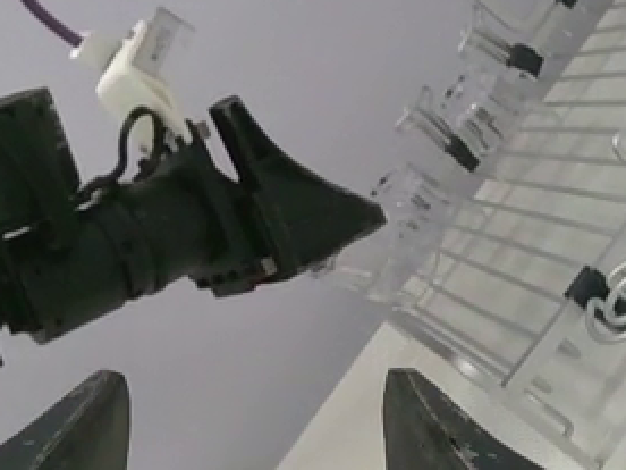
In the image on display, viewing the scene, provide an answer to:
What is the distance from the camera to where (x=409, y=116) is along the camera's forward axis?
723mm

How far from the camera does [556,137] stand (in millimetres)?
746

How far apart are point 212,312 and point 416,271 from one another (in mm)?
215

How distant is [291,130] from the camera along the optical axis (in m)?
0.837

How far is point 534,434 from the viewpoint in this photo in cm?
52.9

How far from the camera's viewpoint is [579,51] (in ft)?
2.524

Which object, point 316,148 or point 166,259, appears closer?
point 166,259

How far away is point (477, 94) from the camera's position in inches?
27.25

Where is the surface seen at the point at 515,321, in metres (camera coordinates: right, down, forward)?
(0.140, 0.060, 0.620)

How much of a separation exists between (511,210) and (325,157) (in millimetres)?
215

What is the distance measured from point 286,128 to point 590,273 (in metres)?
0.437

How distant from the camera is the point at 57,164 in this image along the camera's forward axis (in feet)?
1.382

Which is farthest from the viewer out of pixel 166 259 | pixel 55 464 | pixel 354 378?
pixel 354 378

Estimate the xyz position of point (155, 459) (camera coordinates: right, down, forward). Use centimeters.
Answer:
(-15.2, 21.7, 84.7)

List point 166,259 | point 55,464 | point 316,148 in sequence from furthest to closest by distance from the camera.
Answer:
point 316,148 → point 166,259 → point 55,464

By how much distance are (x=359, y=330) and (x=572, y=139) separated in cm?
27.8

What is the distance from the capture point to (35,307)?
426mm

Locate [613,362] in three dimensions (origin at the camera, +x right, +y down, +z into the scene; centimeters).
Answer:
(17.1, 7.2, 50.9)

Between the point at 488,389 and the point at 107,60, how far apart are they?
27.0cm

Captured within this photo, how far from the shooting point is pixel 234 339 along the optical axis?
0.848 meters

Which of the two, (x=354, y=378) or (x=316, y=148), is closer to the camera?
(x=354, y=378)

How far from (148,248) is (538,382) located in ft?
0.698
